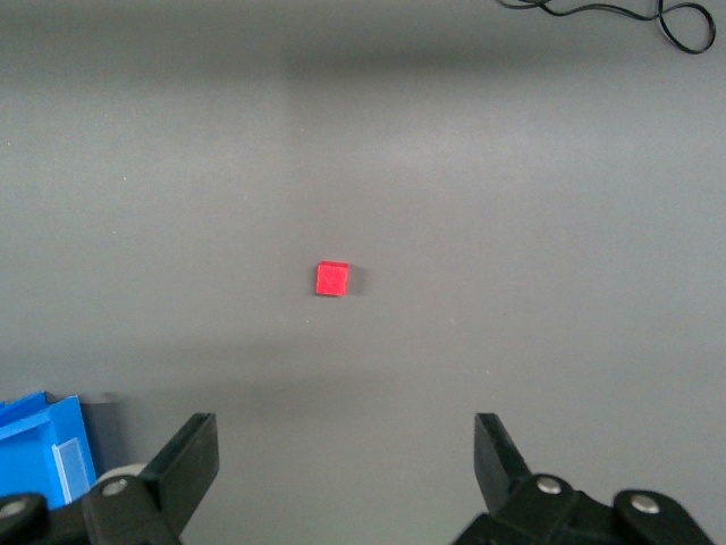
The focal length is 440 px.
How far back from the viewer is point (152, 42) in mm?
529

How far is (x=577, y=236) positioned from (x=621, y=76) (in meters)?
0.20

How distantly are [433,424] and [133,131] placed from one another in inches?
21.56

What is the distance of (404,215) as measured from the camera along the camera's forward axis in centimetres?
56.1

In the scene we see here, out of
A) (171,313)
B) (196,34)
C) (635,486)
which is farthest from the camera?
(635,486)

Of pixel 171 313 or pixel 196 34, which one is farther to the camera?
pixel 171 313

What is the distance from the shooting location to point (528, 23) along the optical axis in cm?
52.7

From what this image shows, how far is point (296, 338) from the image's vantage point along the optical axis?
586 millimetres

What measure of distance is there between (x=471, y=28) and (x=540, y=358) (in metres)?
0.43

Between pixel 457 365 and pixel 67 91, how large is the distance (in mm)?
605

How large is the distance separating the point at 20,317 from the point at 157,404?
0.21 m

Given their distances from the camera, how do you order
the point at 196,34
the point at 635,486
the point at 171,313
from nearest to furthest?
the point at 196,34, the point at 171,313, the point at 635,486

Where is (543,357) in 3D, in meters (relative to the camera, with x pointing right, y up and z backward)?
(0.240, -0.112, -0.590)

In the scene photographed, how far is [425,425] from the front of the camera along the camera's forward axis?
23.81 inches

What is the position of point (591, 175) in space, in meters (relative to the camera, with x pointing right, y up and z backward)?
(0.286, 0.125, -0.554)

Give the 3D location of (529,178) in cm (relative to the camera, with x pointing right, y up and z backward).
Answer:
(20.7, 12.1, -55.4)

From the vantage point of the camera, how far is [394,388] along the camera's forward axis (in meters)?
0.60

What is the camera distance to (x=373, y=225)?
22.16 inches

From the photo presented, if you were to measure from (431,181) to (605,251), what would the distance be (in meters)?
0.24

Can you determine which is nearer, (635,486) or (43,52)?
(43,52)

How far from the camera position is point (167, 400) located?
599 mm

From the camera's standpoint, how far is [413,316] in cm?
58.1

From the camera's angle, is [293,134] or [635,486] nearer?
[293,134]
